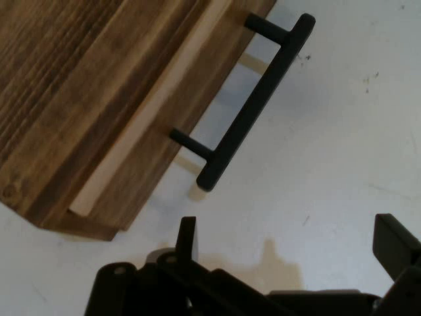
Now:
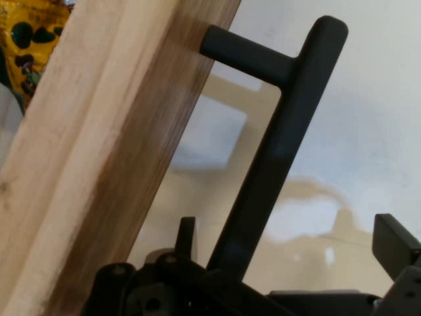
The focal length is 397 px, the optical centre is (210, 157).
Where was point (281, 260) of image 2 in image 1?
[344, 193]
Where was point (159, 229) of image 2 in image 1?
[270, 167]
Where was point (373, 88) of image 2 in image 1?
[408, 102]
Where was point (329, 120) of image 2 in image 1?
[380, 117]
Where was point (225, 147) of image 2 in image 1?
[315, 125]
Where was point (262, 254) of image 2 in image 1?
[333, 188]
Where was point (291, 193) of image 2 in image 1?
[353, 155]
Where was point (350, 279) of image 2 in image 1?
[386, 209]
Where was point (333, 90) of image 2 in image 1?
[383, 101]
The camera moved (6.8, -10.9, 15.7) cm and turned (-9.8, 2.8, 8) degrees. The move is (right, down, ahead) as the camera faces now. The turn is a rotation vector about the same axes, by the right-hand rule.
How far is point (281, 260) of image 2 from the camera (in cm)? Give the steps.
In image 1: (344, 193)
Lens distortion: small
With the camera's turn undone = (344, 193) rotated by (9.8, -2.8, -8) degrees = (322, 108)
Parallax in y = 108 − 260 = -152 px
Pixels from centre = 108 − 157 = -49 px
Depth = (focal length × move down − pixels from centre × move ahead) ÷ parallax = (397 × (-10.9) − (-49) × 15.7) ÷ (-152) = (-4327.3 − (-769.3)) ÷ (-152) = -3558 ÷ (-152) = 23.4 cm
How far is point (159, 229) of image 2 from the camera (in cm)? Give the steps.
In image 1: (270, 167)
Lens distortion: small
With the camera's turn undone = (270, 167) rotated by (9.8, -2.8, -8) degrees = (247, 92)
Parallax in y = 92 − 229 = -137 px
Pixels from centre = 92 − 157 = -65 px
Depth = (focal length × move down − pixels from centre × move ahead) ÷ parallax = (397 × (-10.9) − (-65) × 15.7) ÷ (-137) = (-4327.3 − (-1020.5)) ÷ (-137) = -3306.8 ÷ (-137) = 24.1 cm
